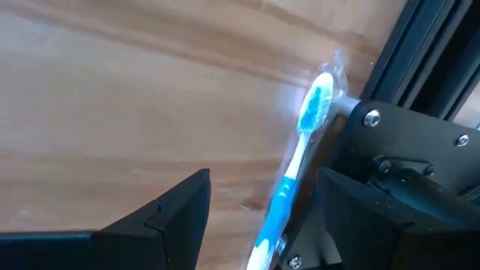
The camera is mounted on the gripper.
[request] If the black frame rail near [420, 67] were slid straight toward the blue toothbrush near [282, 199], would it move left or right across the image?
[reply] Left
[request] With pixel x increasing to the right, is the black frame rail near [420, 67]'s x-coordinate minus the image centre's x positive or negative?
[reply] Positive
[request] Taking the top-left corner as the origin, which would have the maximum y pixel coordinate, the black frame rail near [420, 67] or the blue toothbrush near [282, 199]?
[reply] The blue toothbrush
